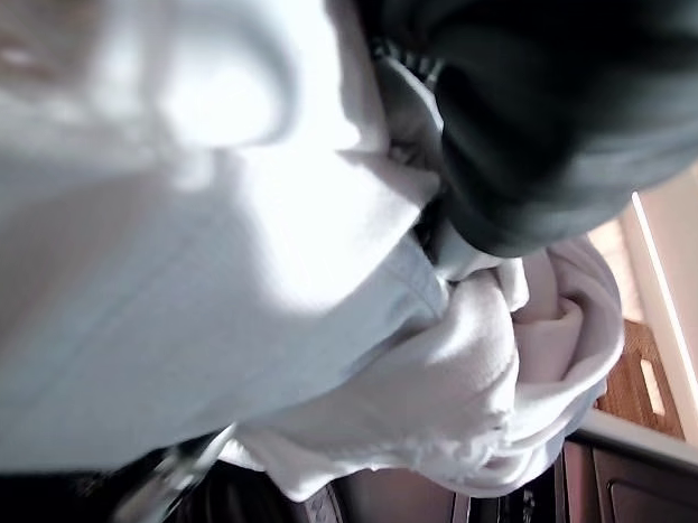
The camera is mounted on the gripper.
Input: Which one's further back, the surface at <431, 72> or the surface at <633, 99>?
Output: The surface at <431, 72>.
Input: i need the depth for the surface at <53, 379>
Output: About 70 mm.
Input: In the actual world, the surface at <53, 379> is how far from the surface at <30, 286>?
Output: About 21 mm.
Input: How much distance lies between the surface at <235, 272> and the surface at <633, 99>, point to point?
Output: About 69 mm.
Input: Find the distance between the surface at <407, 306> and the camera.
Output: About 77 mm.
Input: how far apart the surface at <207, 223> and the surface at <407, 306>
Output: About 44 mm.
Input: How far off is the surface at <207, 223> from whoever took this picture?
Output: About 67 mm.
